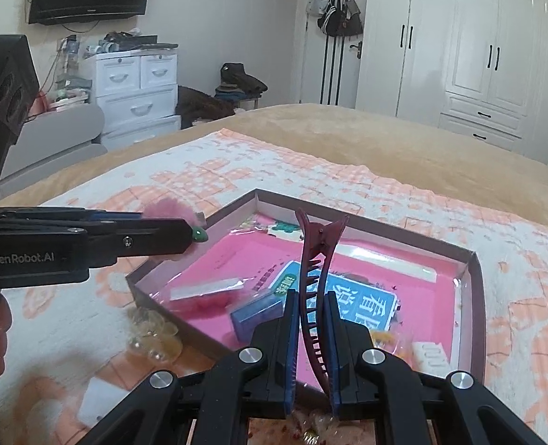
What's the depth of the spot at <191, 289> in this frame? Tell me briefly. 25.3 centimetres, roughly.
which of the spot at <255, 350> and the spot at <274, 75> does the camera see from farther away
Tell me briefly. The spot at <274, 75>.
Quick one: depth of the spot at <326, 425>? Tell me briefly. Roughly 14.5 centimetres from the viewpoint.
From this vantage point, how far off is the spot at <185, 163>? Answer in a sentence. It's about 58.2 centimetres away.
